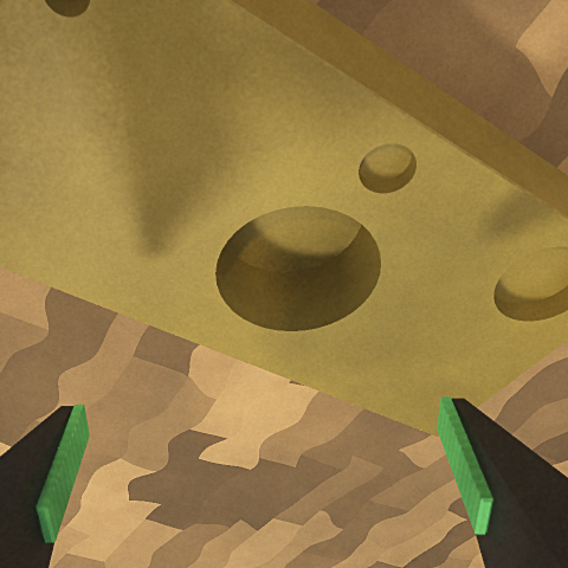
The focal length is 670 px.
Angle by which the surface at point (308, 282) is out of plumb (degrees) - 0°
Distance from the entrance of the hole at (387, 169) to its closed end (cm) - 0.5 centimetres
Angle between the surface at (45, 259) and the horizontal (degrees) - 0°
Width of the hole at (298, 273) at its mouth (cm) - 4.4 centimetres
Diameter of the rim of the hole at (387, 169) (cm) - 1.4 centimetres
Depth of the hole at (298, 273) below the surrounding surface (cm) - 2.6 centimetres
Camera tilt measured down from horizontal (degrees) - 47°
